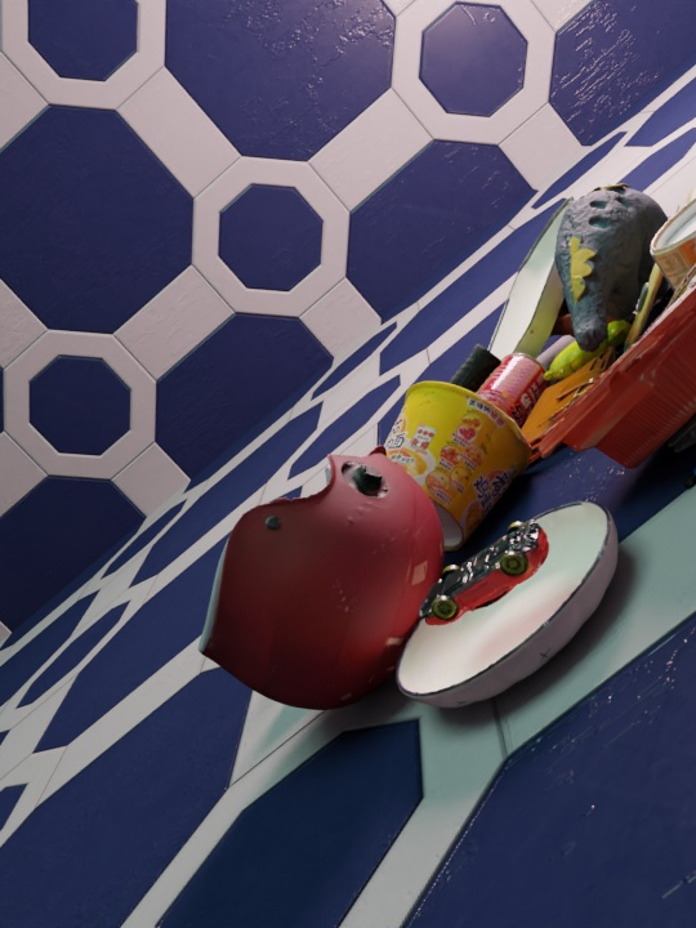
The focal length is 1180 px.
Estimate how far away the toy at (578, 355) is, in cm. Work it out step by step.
Opposite edges: (544, 376), (630, 324)
True size ≈ 10.7 cm
Size in the image = √((630 − 544)² + (376 − 324)²) = 100 px
Depth = focal length × true size ÷ size in the image = 1180 × 10.7 ÷ 100 = 126.3 cm
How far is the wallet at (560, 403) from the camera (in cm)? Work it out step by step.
Opposite edges: (604, 348), (533, 461)
True size ≈ 13.1 cm
Size in the image = √((604 − 533)² + (461 − 348)²) = 133 px
Depth = focal length × true size ÷ size in the image = 1180 × 13.1 ÷ 133 = 116.2 cm
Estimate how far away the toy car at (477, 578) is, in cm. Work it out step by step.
Opposite edges: (421, 617), (546, 534)
True size ≈ 10.4 cm
Size in the image = √((546 − 421)² + (617 − 534)²) = 150 px
Depth = focal length × true size ÷ size in the image = 1180 × 10.4 ÷ 150 = 81.8 cm
